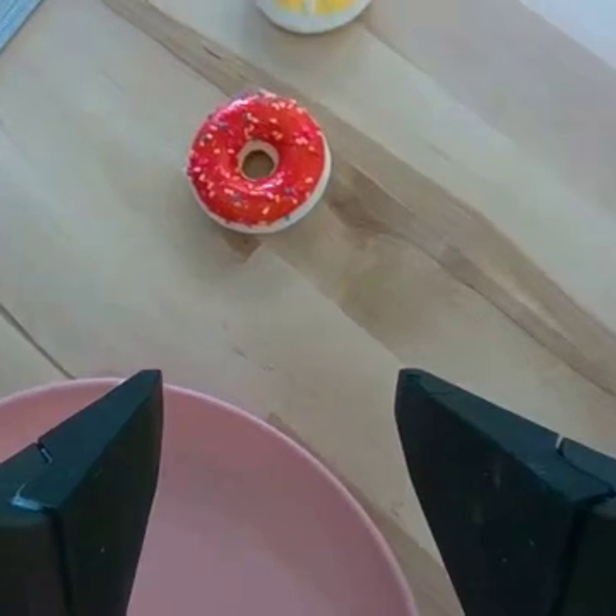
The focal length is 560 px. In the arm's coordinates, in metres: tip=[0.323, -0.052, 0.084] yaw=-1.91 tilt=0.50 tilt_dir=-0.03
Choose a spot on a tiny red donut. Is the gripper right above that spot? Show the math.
Tiny red donut: pixel (259, 163)
Where the gripper would land: (312, 388)
Offset right in the image ≈ -0.018 m
Offset up in the image ≈ 0.080 m
Image right, in the arm's axes = (cos(yaw), sin(yaw)) = (cos(-1.91), sin(-1.91)) = (-0.333, -0.943)
Image up, in the arm's axes = (-sin(yaw), cos(yaw)) = (0.943, -0.333)
Move = offset right × image right + offset up × image up = -0.018 × (-0.333, -0.943) + 0.080 × (0.943, -0.333) = (0.081, -0.010) m
New position = tip + move = (0.323, -0.052) + (0.081, -0.010) = (0.404, -0.062) m
Length of the move = √(0.081² + (-0.010)²) = 0.082 m
Lined up (within 0.02 m)? 0.082 ≥ 0.02, so no
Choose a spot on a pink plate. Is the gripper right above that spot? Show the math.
Pink plate: pixel (207, 512)
Where the gripper would land: (312, 388)
Offset right in the image ≈ -0.038 m
Offset up in the image ≈ -0.044 m
Image right, in the arm's axes = (cos(yaw), sin(yaw)) = (cos(-1.91), sin(-1.91)) = (-0.333, -0.943)
Image up, in the arm's axes = (-sin(yaw), cos(yaw)) = (0.943, -0.333)
Move = offset right × image right + offset up × image up = -0.038 × (-0.333, -0.943) + (-0.044) × (0.943, -0.333) = (-0.029, 0.050) m
New position = tip + move = (0.323, -0.052) + (-0.029, 0.050) = (0.294, -0.002) m
Length of the move = √((-0.029)² + 0.050²) = 0.058 m
Lined up (within 0.02 m)? 0.058 ≥ 0.02, so no
